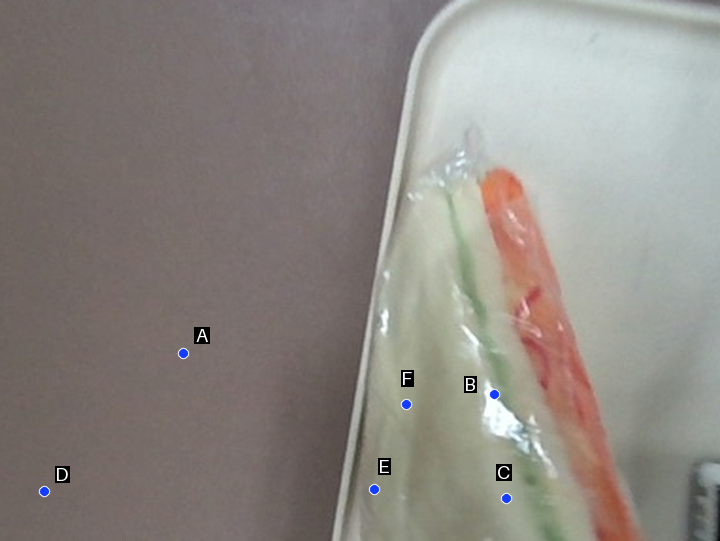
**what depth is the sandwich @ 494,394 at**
approximately 9.2 inches

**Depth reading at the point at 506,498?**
approximately 9.2 inches

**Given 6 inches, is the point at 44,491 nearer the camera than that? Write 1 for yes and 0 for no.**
0

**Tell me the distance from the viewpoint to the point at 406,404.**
approximately 10.0 inches

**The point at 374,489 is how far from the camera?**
approximately 10.5 inches

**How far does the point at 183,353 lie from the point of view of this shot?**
approximately 11.1 inches

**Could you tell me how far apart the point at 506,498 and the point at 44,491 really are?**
approximately 7.6 inches

